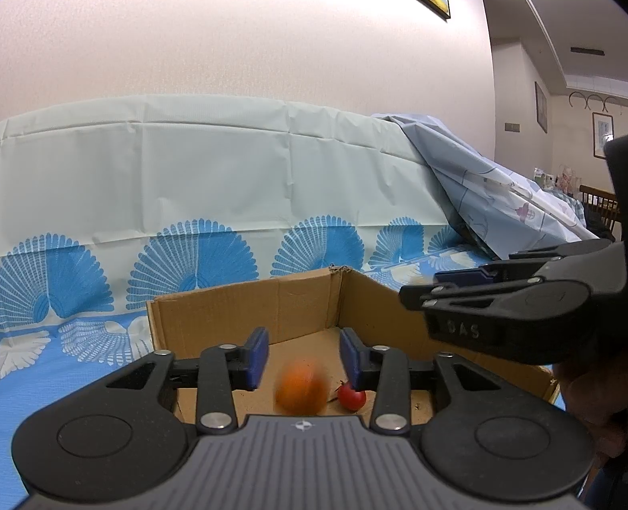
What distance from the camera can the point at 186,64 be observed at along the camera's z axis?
58.4 centimetres

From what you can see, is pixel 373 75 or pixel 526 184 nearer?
pixel 526 184

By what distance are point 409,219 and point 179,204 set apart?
0.662 meters

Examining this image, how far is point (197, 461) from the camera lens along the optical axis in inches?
1.73

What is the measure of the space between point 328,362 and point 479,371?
324 millimetres

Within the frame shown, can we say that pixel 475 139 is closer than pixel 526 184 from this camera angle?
No

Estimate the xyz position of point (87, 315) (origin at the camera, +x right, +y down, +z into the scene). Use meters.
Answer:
(-0.406, 0.106, 0.415)

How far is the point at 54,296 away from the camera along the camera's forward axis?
0.372 metres

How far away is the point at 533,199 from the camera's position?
2.481 feet

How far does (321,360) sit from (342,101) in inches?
32.04

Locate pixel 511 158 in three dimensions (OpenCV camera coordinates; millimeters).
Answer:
(2046, -1010, 2469)

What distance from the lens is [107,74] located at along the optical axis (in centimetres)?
47.6

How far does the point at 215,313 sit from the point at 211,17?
76.3 centimetres

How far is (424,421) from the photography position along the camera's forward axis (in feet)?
0.870

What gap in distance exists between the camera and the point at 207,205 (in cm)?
54.4

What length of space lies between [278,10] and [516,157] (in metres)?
2.838

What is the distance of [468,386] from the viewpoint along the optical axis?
7.8 cm

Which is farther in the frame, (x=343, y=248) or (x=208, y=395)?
(x=343, y=248)

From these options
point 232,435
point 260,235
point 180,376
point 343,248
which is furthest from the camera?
point 343,248

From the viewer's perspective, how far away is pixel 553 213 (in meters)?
0.703

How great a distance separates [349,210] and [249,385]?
2.239ft

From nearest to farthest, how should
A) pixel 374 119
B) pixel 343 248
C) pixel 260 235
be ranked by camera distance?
pixel 260 235, pixel 343 248, pixel 374 119

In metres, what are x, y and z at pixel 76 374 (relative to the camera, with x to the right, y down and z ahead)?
(-0.344, 0.171, 0.304)
